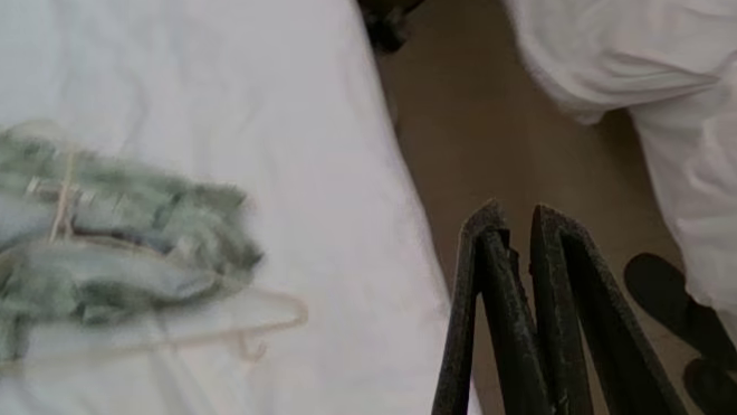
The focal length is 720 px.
From the lens, the shirt @ 21,266 is about 669 millimeters away.
The spot at pixel 344,369 appears at a camera distance of 648 millimeters.
Between the spot at pixel 658,279 and the spot at pixel 496,9, the greater distance from the camera belongs to the spot at pixel 496,9.
Seen from the camera, the spot at pixel 428,302 lies at a depth of 695 millimeters.
In this image, the depth of the spot at pixel 316,225 is roughly 738 millimeters.
For the spot at pixel 280,354 versus the spot at pixel 705,209, the deeper object is the spot at pixel 705,209.
